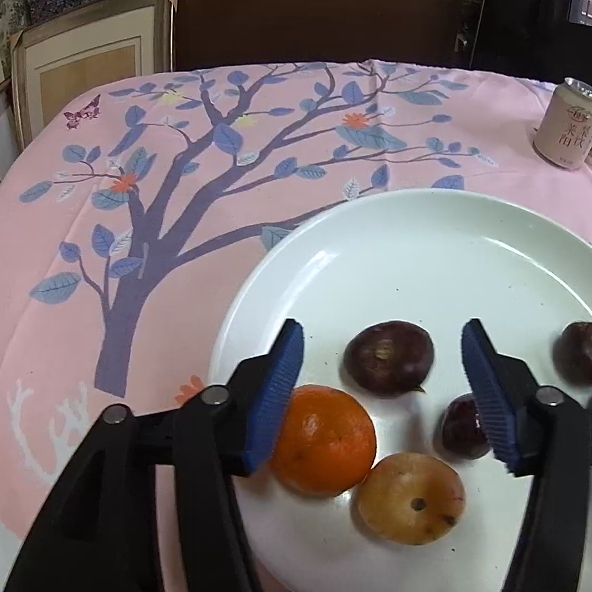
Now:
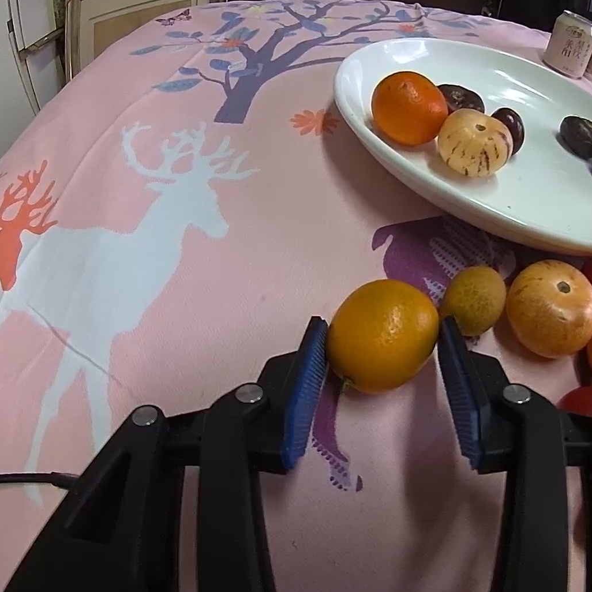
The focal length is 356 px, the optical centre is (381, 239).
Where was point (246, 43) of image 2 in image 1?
[137, 187]
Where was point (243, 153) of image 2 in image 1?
hidden
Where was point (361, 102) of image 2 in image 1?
hidden
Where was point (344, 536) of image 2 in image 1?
out of view
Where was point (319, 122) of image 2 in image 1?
hidden
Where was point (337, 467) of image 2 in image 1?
out of view
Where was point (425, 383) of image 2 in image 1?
out of view
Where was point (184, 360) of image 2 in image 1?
out of view
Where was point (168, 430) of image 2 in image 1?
on the gripper
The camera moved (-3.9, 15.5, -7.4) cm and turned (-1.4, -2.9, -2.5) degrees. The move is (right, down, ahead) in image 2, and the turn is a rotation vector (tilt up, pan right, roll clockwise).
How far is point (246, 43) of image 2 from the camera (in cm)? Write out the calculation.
In image 1: (137, 187)
Lens distortion: too large to triangulate
Depth by eye ≈ 32.2 cm
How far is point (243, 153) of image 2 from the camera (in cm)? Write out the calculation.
In image 1: hidden, so can't triangulate
Depth by eye ≈ 20.0 cm
